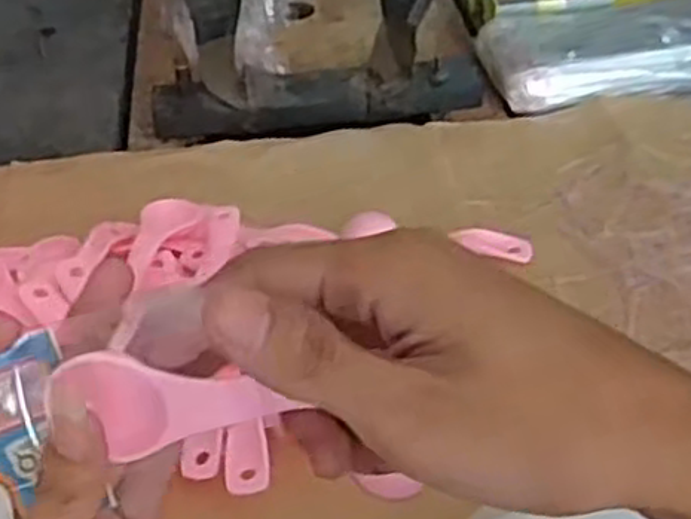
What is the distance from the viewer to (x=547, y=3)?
0.77 m

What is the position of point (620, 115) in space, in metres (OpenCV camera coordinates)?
(0.186, -0.099, 0.680)

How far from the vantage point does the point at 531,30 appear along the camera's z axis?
0.74 metres

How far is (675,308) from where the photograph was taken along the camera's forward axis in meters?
0.55

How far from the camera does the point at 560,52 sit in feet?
2.35

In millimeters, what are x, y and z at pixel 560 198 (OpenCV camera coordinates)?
(135, -39, 626)

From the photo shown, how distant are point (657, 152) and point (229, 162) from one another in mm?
285

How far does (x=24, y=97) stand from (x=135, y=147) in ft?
0.41

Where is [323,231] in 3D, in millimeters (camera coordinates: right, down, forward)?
(-15, -18, 609)

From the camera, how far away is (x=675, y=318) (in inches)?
21.32

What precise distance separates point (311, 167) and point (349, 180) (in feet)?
0.10

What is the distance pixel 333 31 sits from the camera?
0.82 metres

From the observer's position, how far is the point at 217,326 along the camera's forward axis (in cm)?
21.9

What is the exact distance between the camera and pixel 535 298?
25.1 centimetres

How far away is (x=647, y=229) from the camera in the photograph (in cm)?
60.0

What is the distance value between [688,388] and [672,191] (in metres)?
0.40
